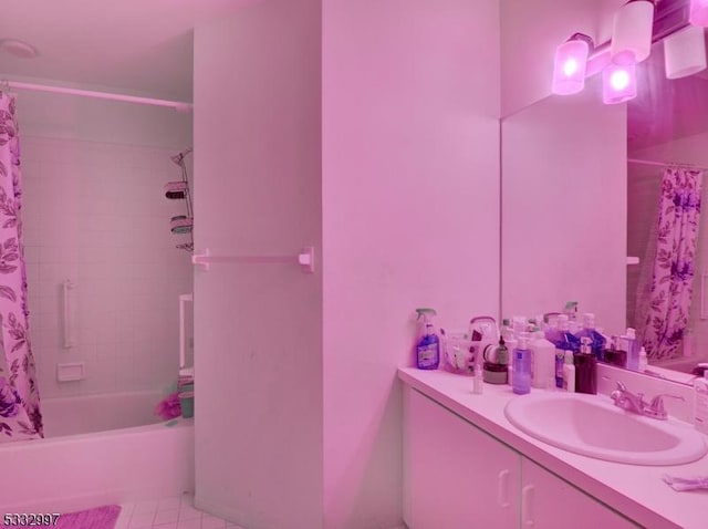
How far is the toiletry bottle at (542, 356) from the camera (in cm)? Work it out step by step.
Edges: (542, 331), (542, 389)
Physical size ≈ 19.7 cm
Size in pixels = 389 − 331 = 58 px
Focal length ≈ 400 px
Distance = focal length × physical size ÷ size in pixels = 400 × 19.7 ÷ 58 = 135.9 cm
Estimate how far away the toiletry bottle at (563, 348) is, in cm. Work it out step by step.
Edges: (547, 315), (563, 387)
Physical size ≈ 26.3 cm
Size in pixels = √((563 − 547)² + (387 − 315)²) = 74 px
Distance = focal length × physical size ÷ size in pixels = 400 × 26.3 ÷ 74 = 142.2 cm
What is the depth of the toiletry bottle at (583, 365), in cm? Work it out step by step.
Edges: (584, 335), (584, 393)
Physical size ≈ 18.8 cm
Size in pixels = 393 − 335 = 58 px
Distance = focal length × physical size ÷ size in pixels = 400 × 18.8 ÷ 58 = 129.7 cm
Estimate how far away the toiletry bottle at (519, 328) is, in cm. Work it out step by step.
Edges: (516, 315), (516, 338)
Physical size ≈ 8.4 cm
Size in pixels = 338 − 315 = 23 px
Distance = focal length × physical size ÷ size in pixels = 400 × 8.4 ÷ 23 = 146.1 cm
